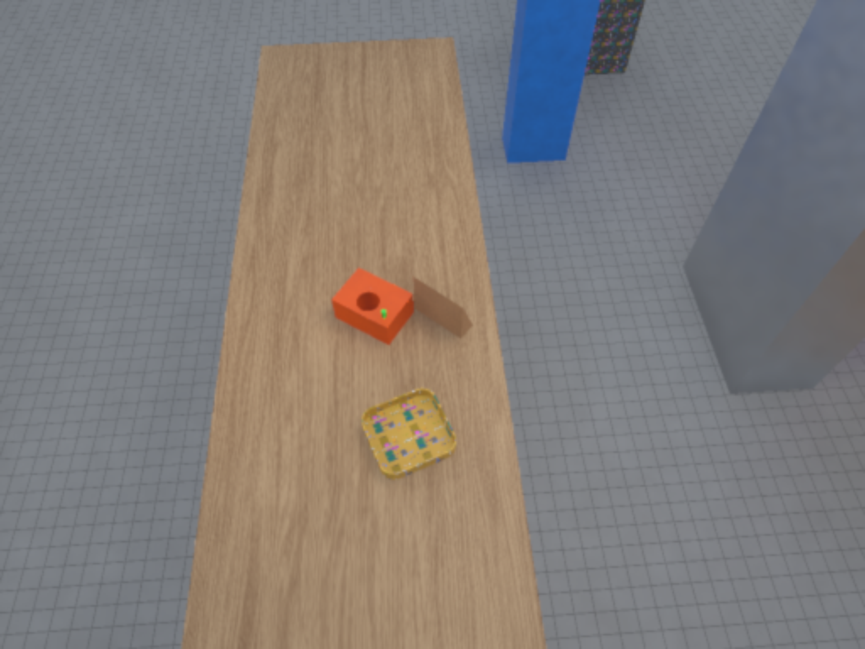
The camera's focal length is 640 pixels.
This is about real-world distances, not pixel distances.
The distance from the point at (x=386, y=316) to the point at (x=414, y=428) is 0.21 metres.
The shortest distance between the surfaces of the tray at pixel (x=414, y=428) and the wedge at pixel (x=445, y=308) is 0.14 metres.
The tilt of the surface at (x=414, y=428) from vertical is 90°.
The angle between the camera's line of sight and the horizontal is 56°.
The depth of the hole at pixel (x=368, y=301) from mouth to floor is 0.05 metres.
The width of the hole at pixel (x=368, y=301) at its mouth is 0.05 metres.
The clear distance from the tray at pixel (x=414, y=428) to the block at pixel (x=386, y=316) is 0.12 metres.
